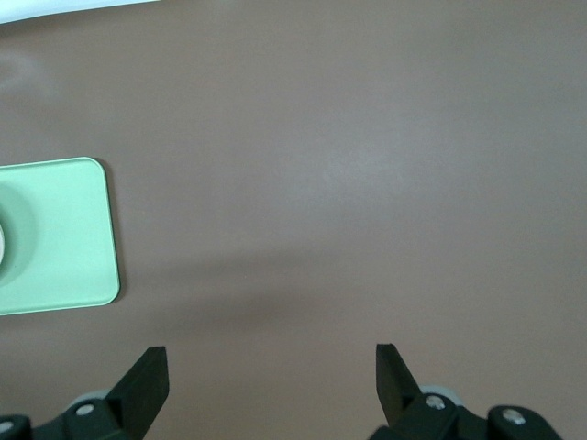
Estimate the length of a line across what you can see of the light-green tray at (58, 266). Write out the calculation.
Physical size ≈ 26.3 cm
Opposite edges: (45, 163), (61, 308)
Size in the image = √((61 − 45)² + (308 − 163)²) = 146 px
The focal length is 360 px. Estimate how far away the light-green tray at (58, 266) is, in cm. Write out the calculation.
Depth = focal length × physical size ÷ size in the image = 360 × 26.3 ÷ 146 = 64.8 cm
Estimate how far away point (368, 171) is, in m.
0.619
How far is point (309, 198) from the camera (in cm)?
62.4
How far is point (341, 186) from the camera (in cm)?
62.2
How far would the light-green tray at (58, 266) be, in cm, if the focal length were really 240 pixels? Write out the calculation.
Depth = focal length × physical size ÷ size in the image = 240 × 26.3 ÷ 146 = 43.2 cm
